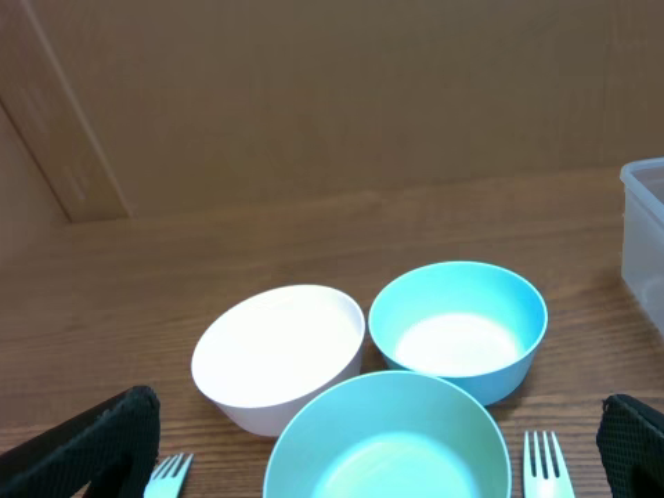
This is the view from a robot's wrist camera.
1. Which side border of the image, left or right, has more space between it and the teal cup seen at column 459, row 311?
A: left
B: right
A
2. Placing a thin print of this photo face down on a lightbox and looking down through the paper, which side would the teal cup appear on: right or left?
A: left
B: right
A
